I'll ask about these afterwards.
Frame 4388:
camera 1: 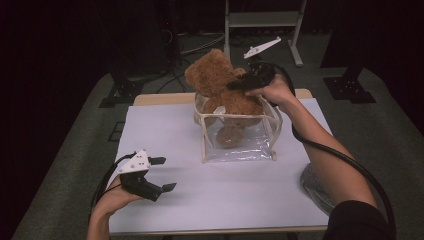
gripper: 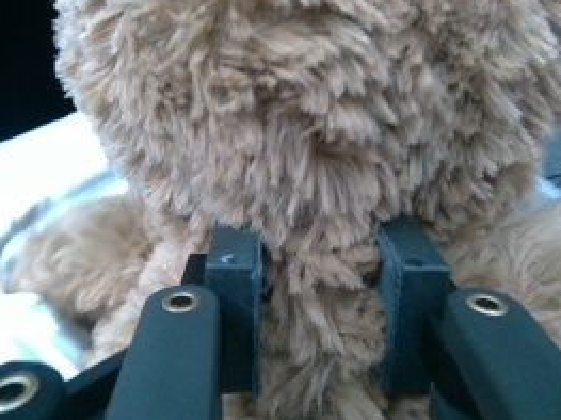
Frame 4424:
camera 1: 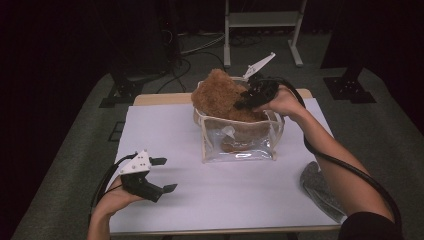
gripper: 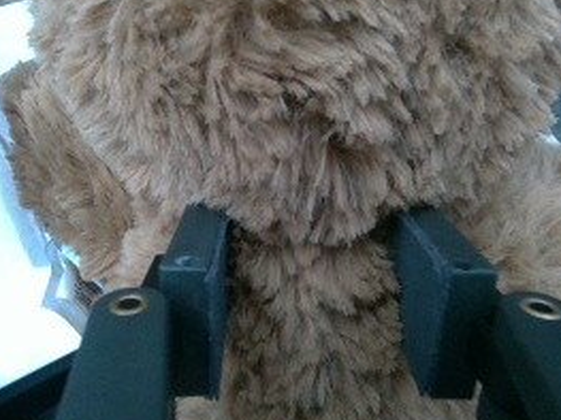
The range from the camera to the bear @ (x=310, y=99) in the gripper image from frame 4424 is 8 cm.
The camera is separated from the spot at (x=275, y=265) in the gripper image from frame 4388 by 9 cm.
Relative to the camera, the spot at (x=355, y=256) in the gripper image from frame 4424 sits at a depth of 9 cm.
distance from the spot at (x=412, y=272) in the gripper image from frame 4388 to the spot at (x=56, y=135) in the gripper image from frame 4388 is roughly 49 cm
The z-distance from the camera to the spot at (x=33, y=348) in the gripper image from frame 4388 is 34 cm.
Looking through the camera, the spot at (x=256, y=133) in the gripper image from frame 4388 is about 8 cm away.
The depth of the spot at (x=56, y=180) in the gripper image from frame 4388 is 44 cm.
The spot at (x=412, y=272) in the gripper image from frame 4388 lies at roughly 7 cm from the camera.
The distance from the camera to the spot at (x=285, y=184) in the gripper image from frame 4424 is 9 cm.
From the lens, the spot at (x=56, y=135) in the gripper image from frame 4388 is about 48 cm away.
